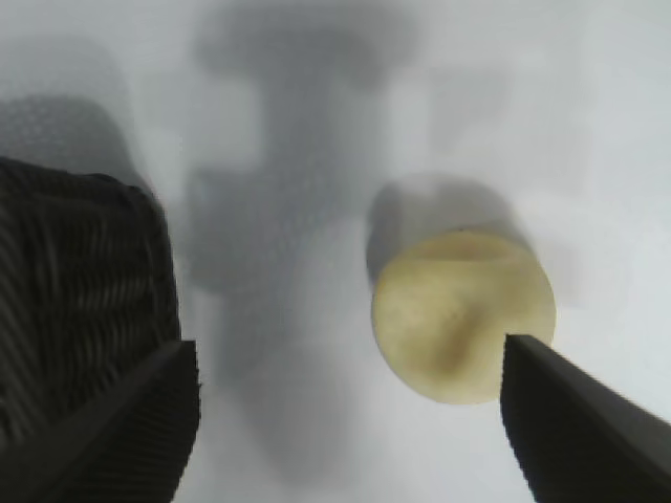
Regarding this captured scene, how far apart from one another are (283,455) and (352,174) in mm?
139

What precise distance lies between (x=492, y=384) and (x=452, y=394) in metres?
0.013

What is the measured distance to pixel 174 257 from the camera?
0.276 metres

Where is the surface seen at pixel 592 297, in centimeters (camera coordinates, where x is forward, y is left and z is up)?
(20.5, -9.6, -2.2)

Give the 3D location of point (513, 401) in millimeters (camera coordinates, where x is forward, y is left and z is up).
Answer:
(115, -37, -34)

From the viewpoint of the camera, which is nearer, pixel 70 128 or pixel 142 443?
pixel 142 443

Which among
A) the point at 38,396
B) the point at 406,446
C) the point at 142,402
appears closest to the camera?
the point at 142,402

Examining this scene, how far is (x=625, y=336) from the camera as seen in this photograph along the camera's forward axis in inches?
7.98

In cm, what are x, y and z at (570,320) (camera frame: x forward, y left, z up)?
(20.8, -8.9, -3.1)

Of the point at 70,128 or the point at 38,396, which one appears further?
the point at 70,128

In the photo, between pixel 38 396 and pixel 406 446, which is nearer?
pixel 38 396

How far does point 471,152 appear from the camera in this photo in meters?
0.217

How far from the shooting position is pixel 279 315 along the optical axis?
0.843 feet

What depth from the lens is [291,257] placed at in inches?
9.97

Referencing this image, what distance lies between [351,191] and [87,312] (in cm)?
11.6

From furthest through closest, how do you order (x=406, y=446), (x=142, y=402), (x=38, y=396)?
(x=406, y=446) > (x=38, y=396) > (x=142, y=402)

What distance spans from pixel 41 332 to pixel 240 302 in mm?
107

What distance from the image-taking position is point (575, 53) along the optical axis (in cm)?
20.3

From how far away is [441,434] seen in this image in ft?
0.765

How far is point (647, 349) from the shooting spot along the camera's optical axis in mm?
202

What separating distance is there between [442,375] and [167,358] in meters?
0.100

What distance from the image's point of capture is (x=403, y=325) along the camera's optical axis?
181mm

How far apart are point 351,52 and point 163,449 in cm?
18.6
